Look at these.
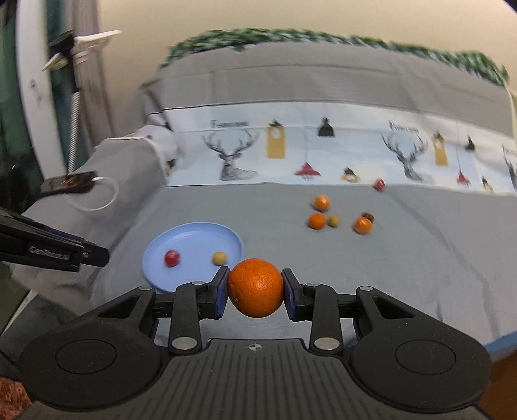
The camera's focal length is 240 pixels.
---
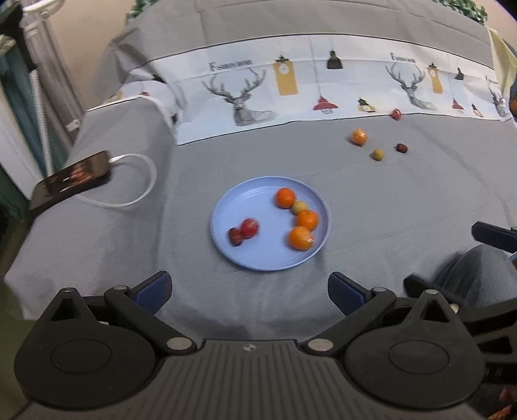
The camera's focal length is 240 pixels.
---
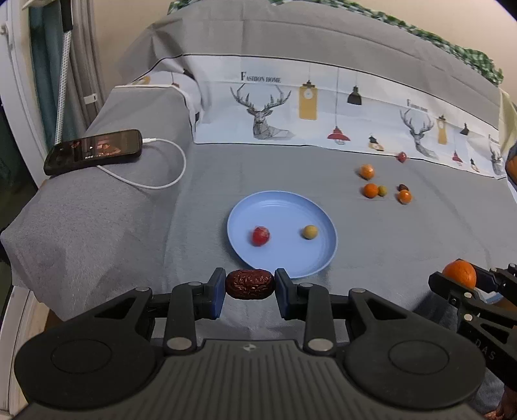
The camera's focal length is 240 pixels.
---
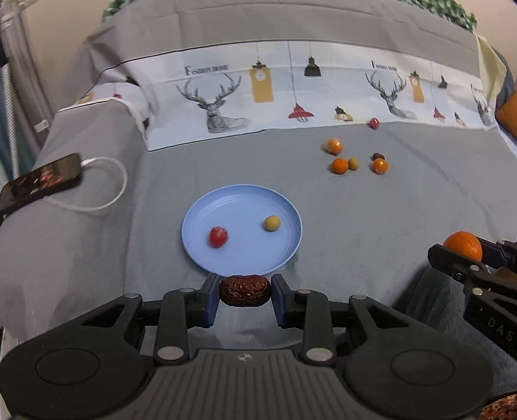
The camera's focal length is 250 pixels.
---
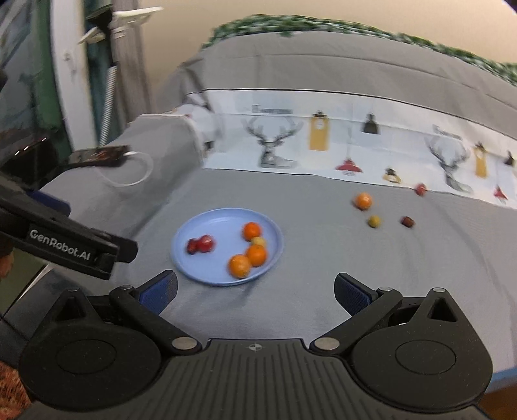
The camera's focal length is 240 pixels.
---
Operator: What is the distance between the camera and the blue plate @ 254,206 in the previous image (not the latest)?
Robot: 18.4 inches
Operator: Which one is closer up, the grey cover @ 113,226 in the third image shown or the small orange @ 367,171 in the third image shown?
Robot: The grey cover
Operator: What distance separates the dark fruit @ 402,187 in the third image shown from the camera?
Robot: 22.2 inches
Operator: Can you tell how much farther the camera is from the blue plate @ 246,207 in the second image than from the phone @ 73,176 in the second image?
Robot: 5.4 inches
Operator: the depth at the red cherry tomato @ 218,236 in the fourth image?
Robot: 15.7 inches
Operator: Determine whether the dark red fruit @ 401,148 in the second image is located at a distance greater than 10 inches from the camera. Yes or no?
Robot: Yes
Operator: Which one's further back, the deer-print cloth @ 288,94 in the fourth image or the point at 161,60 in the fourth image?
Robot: The deer-print cloth @ 288,94 in the fourth image
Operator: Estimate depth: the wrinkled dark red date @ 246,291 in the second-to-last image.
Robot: 5.1 inches
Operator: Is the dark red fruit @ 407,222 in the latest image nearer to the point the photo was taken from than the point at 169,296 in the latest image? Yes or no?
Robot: No
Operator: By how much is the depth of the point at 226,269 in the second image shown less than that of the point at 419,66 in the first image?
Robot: 9.1 inches
